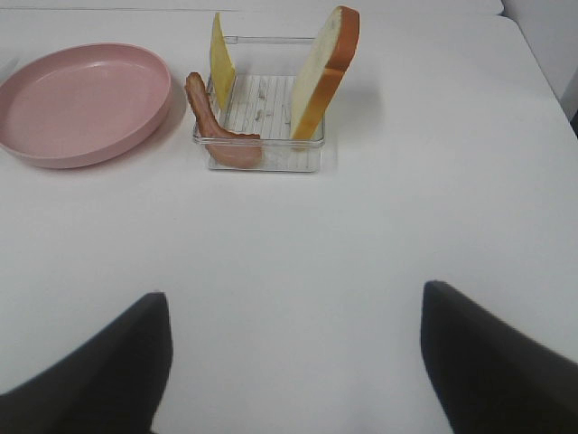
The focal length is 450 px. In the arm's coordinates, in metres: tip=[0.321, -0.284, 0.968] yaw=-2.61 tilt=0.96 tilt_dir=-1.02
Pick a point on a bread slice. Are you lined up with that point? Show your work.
Bread slice: at (318, 80)
Spot straight below the gripper: below the image
Error right in the image ≈ 0.031 m
Error up in the image ≈ 0.295 m
Image right, in the arm's axes = (cos(yaw), sin(yaw)) = (cos(-2.61), sin(-2.61)) = (-0.862, -0.507)
Image up, in the arm's axes = (-sin(yaw), cos(yaw)) = (0.507, -0.862)
Move = error right × image right + error up × image up = 0.031 × (-0.862, -0.507) + 0.295 × (0.507, -0.862) = (0.123, -0.270) m
Target = tip + move = (0.321, -0.284) + (0.123, -0.270) = (0.444, -0.554) m
Length of the move = √(0.123² + (-0.270)²) = 0.297 m
Lined up (within 0.02 m)? 0.297 ≥ 0.02, so no
